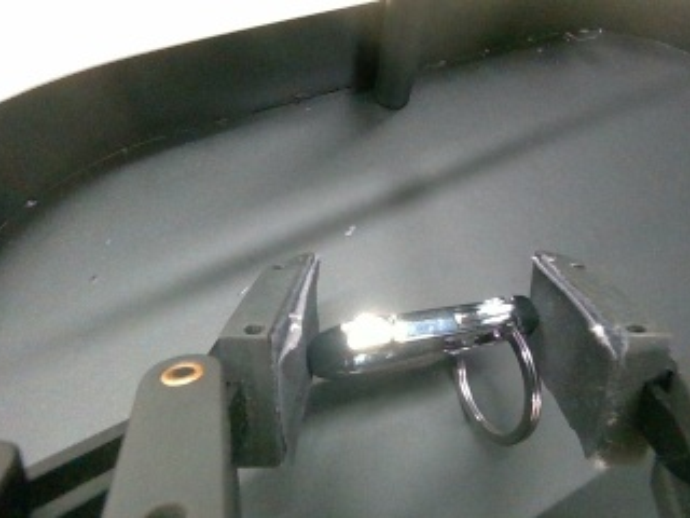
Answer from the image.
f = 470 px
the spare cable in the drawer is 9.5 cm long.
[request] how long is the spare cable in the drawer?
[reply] 9.5 cm
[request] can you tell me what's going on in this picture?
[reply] a gripper's two blocky fingers are on either side of a shiny metal object with a split ring hanging from it. below them is a plain, smooth surface with a raised rim and a few tiny specks on it. a post stands near the far edge.
[request] Give an estimate of the distance between point x=542, y=59 and point x=654, y=52. (in meters)
[reply] 0.050 metres
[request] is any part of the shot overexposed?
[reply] yeah, the top left corner is blown out to plain white.
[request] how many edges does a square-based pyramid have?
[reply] eight edges
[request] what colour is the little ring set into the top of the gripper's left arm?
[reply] it's a coppery orange.
